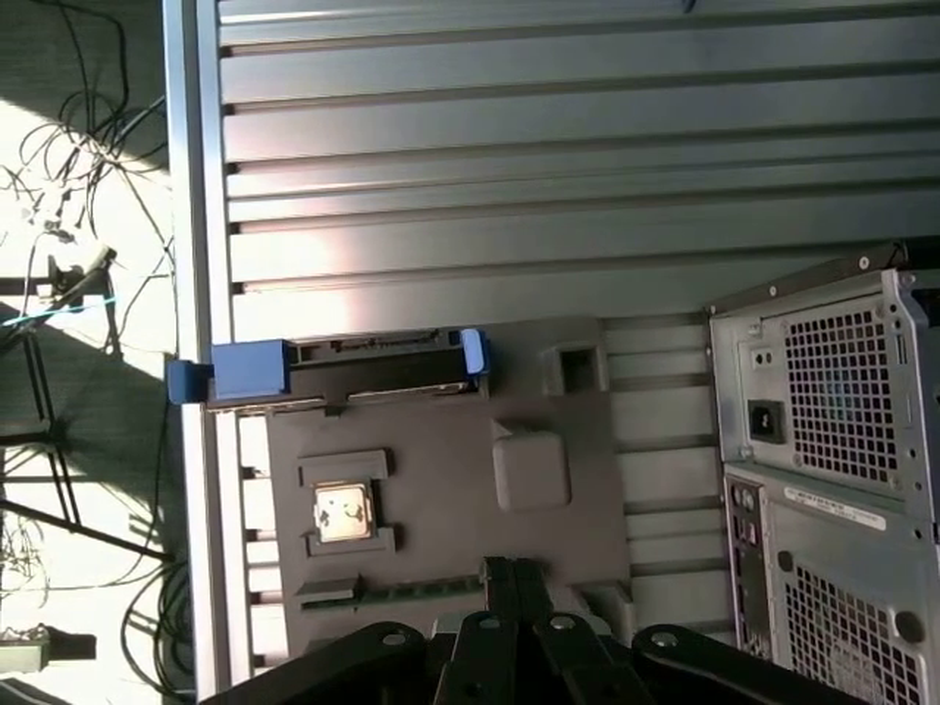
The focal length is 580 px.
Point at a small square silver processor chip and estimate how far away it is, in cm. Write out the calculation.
Location: (341, 503)
Edges: (314, 514), (372, 509)
Size in the image = sqrt((372 - 314)^2 + (514 - 509)^2) = 58 px
Physical size: about 3.5 cm
Depth = focal length * physical size / size in the image = 580 * 3.5 / 58 = 35.0 cm
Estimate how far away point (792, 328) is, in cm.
30.5
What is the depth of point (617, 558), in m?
0.367
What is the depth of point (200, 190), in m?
0.382
